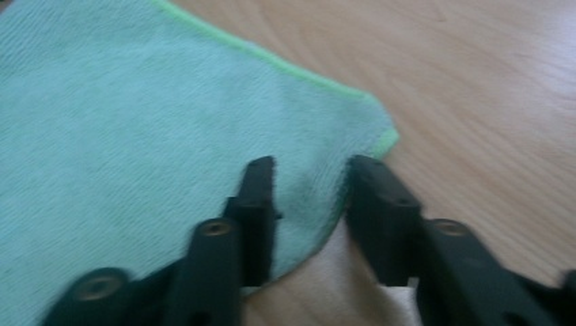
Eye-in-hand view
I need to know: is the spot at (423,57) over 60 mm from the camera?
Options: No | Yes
Yes
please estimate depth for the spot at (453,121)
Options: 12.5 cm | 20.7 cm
12.5 cm
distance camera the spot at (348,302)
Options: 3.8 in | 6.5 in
3.8 in
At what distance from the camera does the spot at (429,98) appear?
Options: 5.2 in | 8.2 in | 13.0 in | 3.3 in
5.2 in
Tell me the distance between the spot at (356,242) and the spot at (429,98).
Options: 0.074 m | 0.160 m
0.074 m
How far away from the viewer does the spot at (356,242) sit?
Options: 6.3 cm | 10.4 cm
10.4 cm
